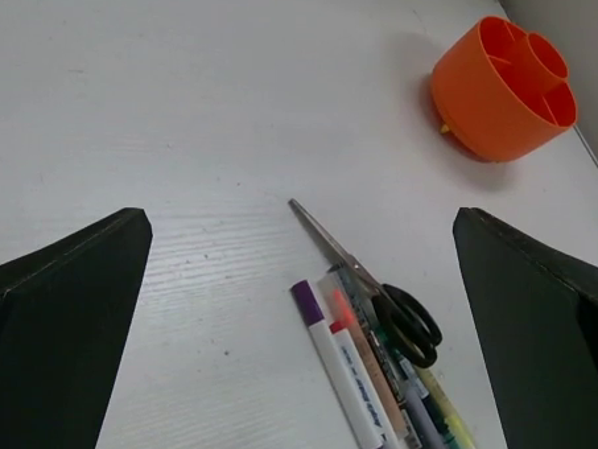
lateral offset of the pen @ (362, 425) from the gripper fingers? Measure in cm. Round it. Digits only. Use signs: + is right.
3
The gripper tips — how far from the purple cap @ (309, 309)? Measure in cm. Round it. Digits only.
22
